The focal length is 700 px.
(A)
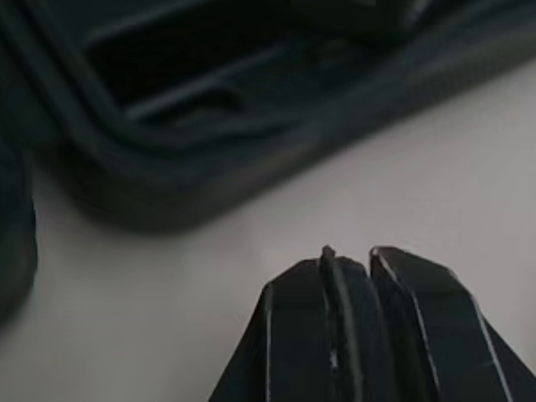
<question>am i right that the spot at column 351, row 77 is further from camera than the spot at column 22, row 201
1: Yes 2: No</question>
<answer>1</answer>
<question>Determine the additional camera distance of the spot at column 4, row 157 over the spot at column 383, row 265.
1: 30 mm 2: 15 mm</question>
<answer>1</answer>
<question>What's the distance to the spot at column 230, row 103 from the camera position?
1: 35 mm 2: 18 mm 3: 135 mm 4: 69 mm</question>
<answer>3</answer>
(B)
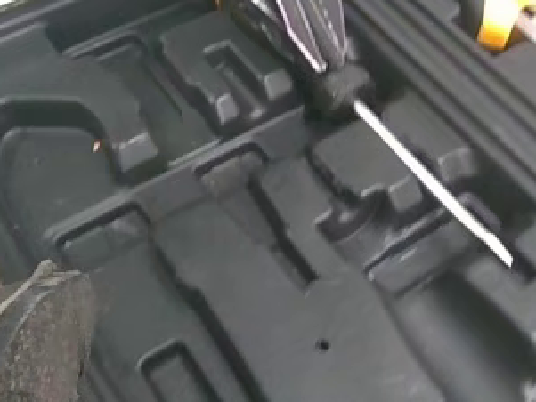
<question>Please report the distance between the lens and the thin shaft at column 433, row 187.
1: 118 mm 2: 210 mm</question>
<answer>2</answer>
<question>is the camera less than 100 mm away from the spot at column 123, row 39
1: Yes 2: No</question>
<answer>2</answer>
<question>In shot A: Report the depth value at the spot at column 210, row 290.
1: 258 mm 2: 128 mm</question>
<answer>2</answer>
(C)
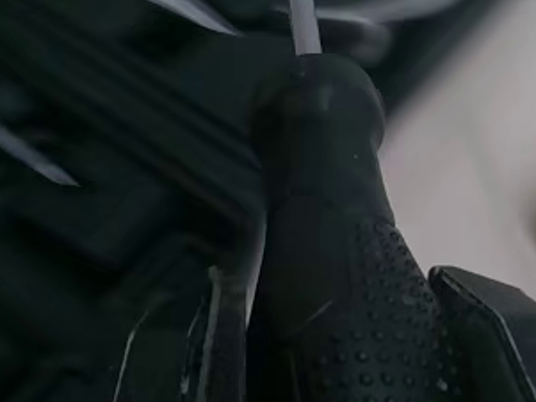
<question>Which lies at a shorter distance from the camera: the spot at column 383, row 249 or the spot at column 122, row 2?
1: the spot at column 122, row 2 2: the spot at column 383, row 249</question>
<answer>2</answer>
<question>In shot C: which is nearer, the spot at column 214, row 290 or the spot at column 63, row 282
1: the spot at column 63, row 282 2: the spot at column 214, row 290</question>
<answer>2</answer>
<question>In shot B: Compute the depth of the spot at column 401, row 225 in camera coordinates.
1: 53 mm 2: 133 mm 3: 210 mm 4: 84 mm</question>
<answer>3</answer>
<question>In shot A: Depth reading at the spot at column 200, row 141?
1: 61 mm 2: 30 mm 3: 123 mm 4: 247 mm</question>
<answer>3</answer>
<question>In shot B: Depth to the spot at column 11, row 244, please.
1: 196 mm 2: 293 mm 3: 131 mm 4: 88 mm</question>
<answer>1</answer>
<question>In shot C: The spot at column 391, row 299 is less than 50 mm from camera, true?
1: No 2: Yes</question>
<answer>1</answer>
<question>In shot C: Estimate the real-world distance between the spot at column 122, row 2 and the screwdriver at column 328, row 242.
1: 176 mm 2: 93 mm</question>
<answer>1</answer>
